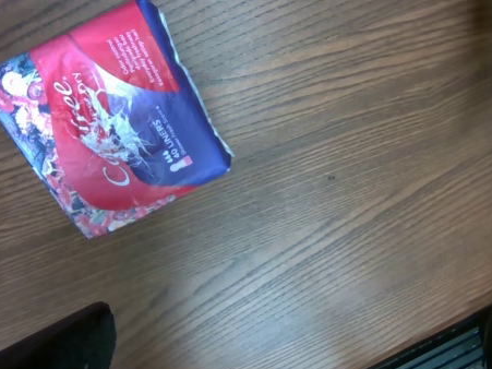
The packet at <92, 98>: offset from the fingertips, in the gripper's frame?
13.1 centimeters left; 2.9 centimeters up; 16.3 centimeters forward
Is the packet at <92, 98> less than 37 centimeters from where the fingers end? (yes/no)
Yes
